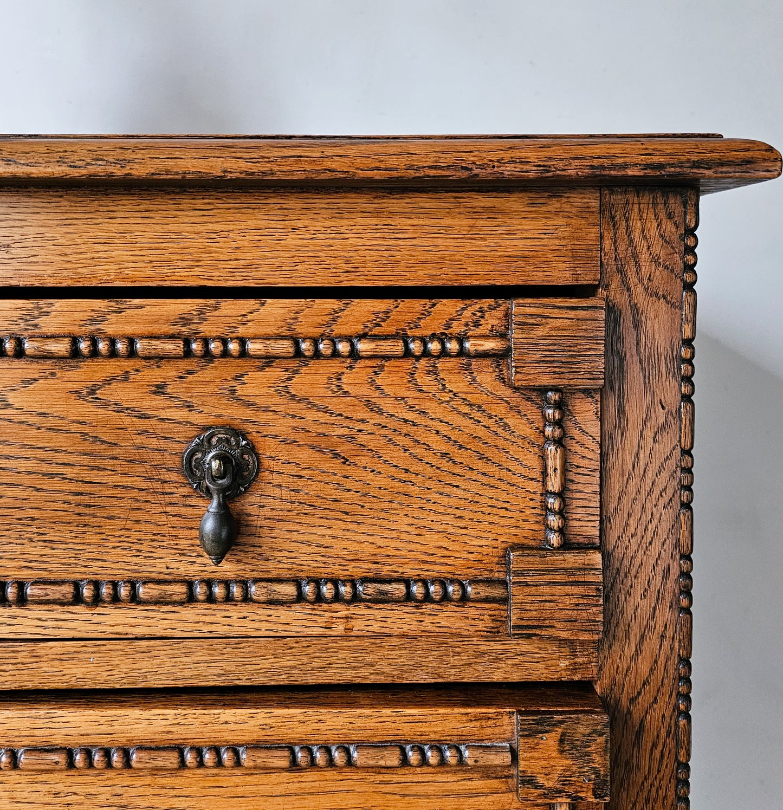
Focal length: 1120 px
What's the z-distance of the dark patina metal hardware @ column 219, row 483 from the camera?
About 56.3 cm
Could you estimate how far the rectangular wooden block @ column 557, row 343 is from the camera?
About 56.7 cm
Say whether the vertical beaded column @ column 555, row 471 is located less than 140 cm from the camera that shot this.
Yes
Where along the depth axis is pixel column 552, row 401, counting from the camera?
About 57.1 cm
Compute the norm of the vector from the vertical beaded column @ column 555, row 471 to the dark patina metal hardware @ column 219, row 483.
About 17.1 cm
Checking: how far is pixel column 172, row 422 from my camera right now?
About 57.3 cm
Distance, pixel column 42, row 434 to the rectangular wooden block @ column 557, row 343?
About 26.6 cm
